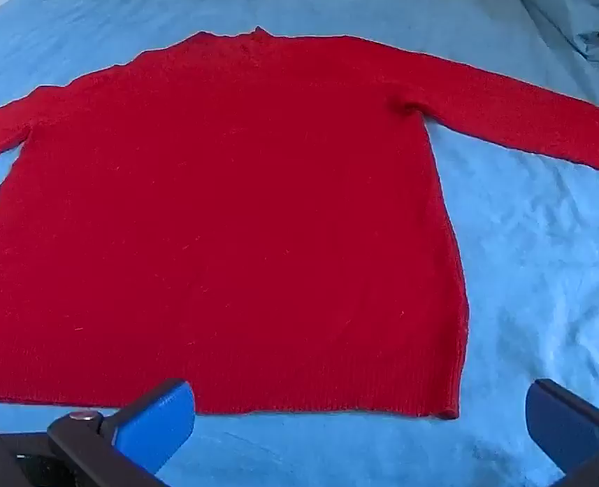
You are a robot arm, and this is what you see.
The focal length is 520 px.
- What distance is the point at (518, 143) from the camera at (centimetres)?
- 42.8 centimetres
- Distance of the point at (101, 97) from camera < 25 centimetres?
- Nope
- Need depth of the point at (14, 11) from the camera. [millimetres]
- 984 millimetres
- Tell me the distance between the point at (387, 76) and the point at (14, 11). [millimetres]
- 958 millimetres
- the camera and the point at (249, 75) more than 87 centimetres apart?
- Nope
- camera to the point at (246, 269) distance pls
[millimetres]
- 332 millimetres
